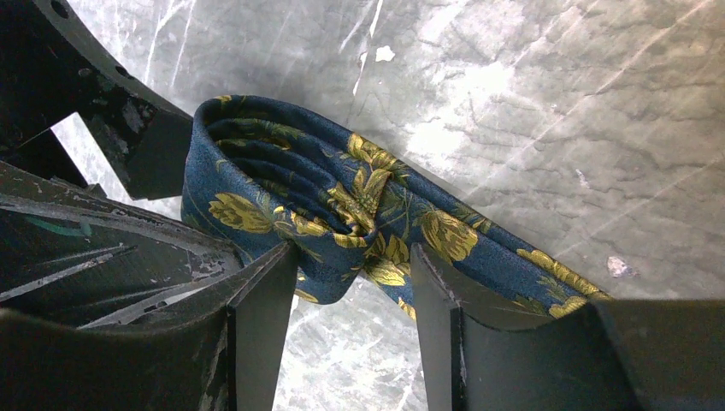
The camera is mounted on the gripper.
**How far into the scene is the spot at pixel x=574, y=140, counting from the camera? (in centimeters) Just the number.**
11.6

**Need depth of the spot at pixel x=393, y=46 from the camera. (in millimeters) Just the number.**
145

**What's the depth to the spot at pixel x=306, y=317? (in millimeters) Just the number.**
213

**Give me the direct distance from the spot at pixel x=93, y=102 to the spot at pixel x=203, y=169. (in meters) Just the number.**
0.078

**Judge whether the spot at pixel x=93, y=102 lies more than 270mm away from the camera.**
No

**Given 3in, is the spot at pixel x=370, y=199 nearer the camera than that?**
No

